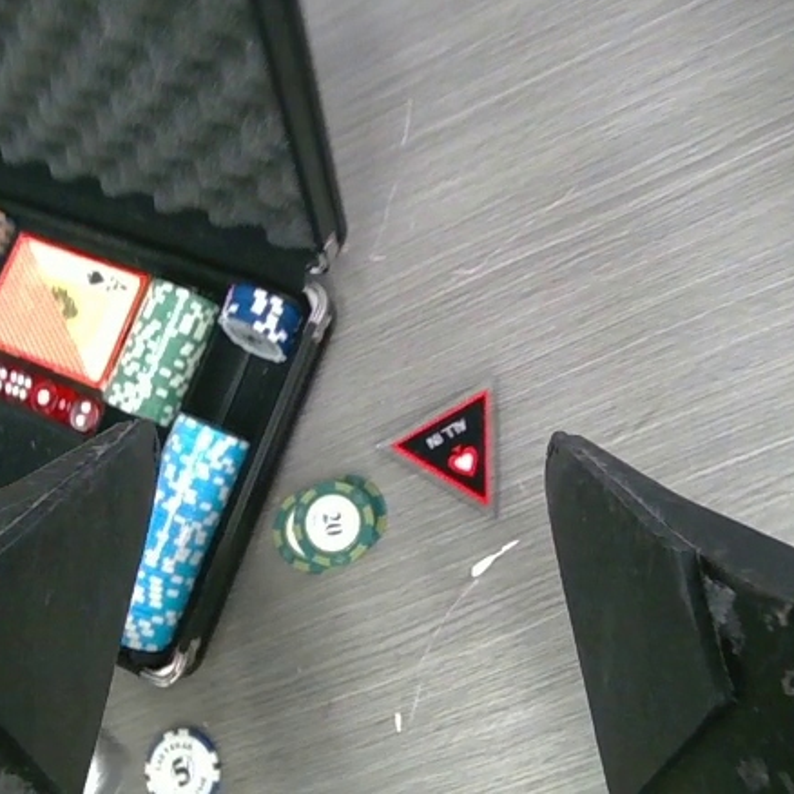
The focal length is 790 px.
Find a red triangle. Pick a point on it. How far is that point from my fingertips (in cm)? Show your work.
Where the fingertips would meet: at (345, 450), depth ~ 14.9 cm
Red triangle: at (450, 448), depth ~ 38.7 cm
Ahead = object depth - fingertip depth = 38.7 - 14.9 = 23.8 cm
Right of the fingertips ~ 4.7 cm
Down from the fingertips ~ 2.6 cm
Straight-line distance = sqrt(ahead**2 + right**2 + down**2) = sqrt(23.8**2 + 4.7**2 + 2.6**2) = 24.4 cm
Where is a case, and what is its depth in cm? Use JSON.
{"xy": [71, 58], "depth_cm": 34.1}
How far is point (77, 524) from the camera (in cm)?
11.2
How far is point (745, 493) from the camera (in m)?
0.358
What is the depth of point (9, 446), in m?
0.445
